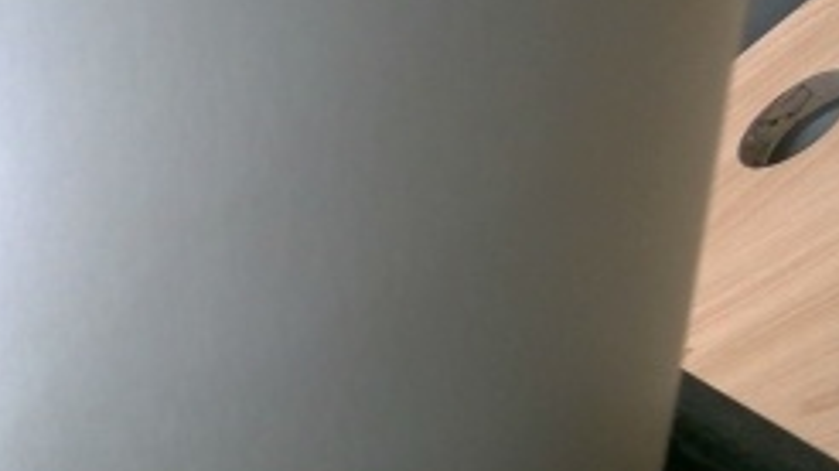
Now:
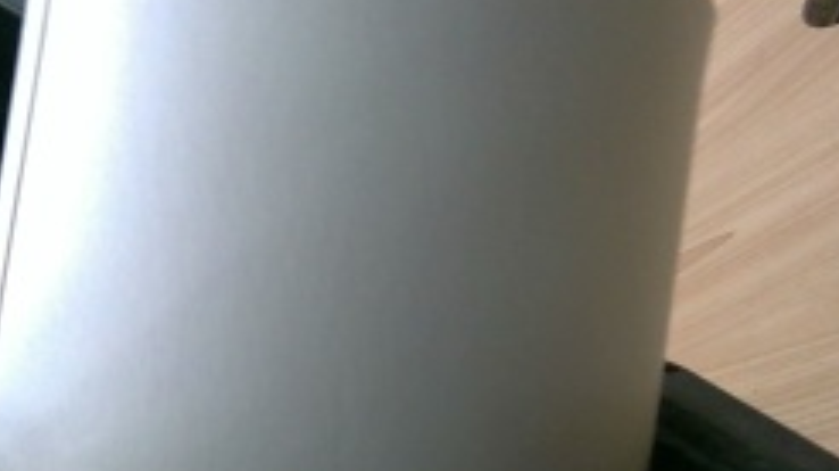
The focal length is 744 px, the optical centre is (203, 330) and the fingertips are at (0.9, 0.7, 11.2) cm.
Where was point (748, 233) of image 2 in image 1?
[705, 350]
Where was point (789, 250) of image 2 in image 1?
[743, 367]
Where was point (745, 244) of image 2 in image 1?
[703, 359]
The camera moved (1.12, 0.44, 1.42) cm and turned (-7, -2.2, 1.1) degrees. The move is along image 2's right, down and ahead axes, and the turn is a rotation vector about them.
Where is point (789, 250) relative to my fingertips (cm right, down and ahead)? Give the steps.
In image 1: (743, 367)
Lens distortion: small, but the parallax is too slight for a reliable depth
Depth ≈ 25.7 cm
Right of the camera ≈ 20.5 cm
Down from the camera ≈ -2.8 cm
From the fingertips = (right, down, depth) − fingertips = (20.5, -2.8, 25.7) − (0.9, 0.7, 11.2) = (19.6, -3.5, 14.5) cm
If I closed now, would that point be between the fingertips? no
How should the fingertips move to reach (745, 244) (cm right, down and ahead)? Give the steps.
In image 1: (703, 359)
Lens distortion: small, but the parallax is too slight for a reliable depth
Depth ≈ 27.6 cm
Right of the camera ≈ 20.3 cm
Down from the camera ≈ -3.2 cm
From the fingertips = (right, down, depth) − fingertips = (20.3, -3.2, 27.6) − (0.9, 0.7, 11.2) = (19.4, -3.9, 16.4) cm
If I closed now, would that point be between the fingertips? no
